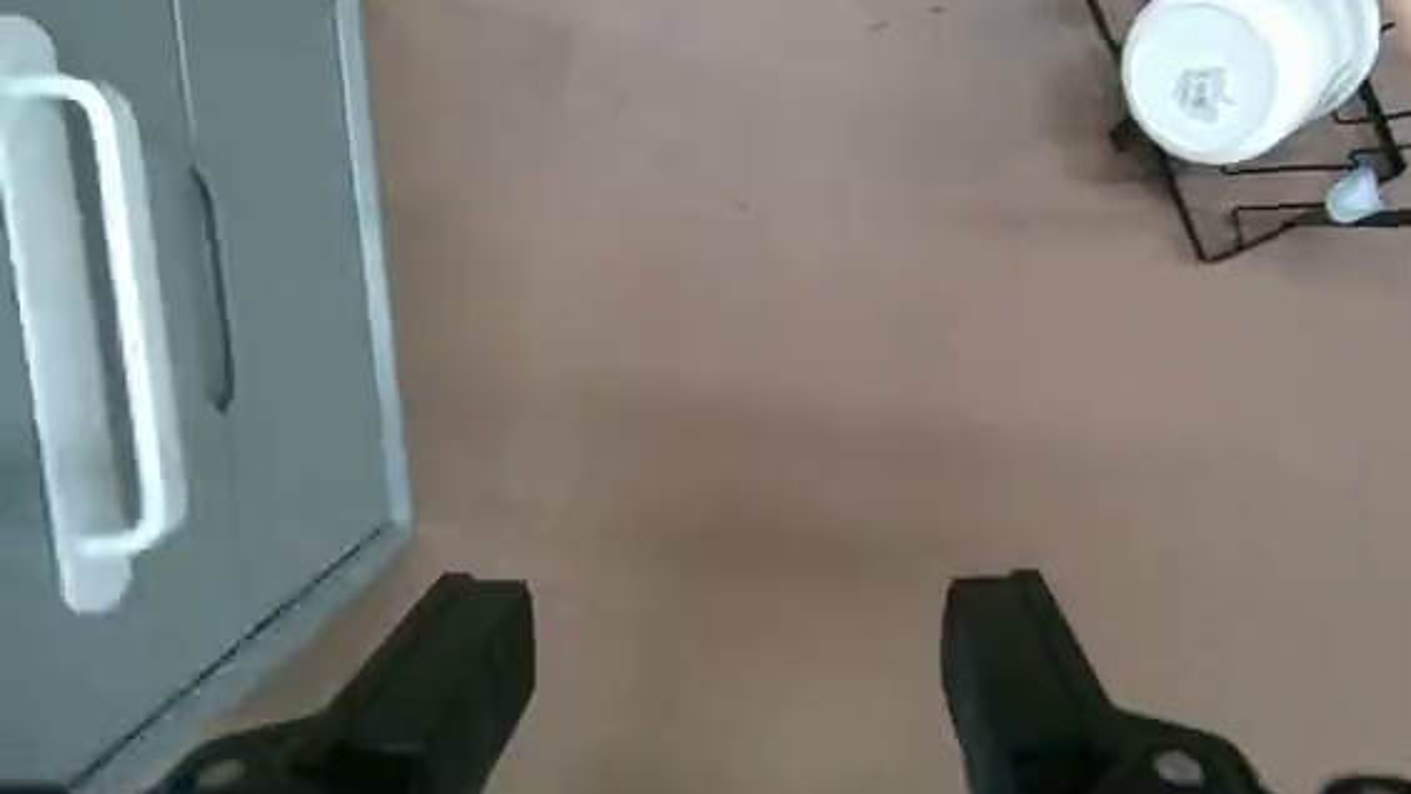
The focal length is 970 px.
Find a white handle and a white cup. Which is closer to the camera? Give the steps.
White handle: at (96, 540), depth: about 32.8 cm
White cup: at (1252, 48), depth: about 41.9 cm
Compare the depths: 32.8 < 41.9
Answer: white handle
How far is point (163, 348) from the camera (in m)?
0.335
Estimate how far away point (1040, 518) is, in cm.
60.6
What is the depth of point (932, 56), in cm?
57.2
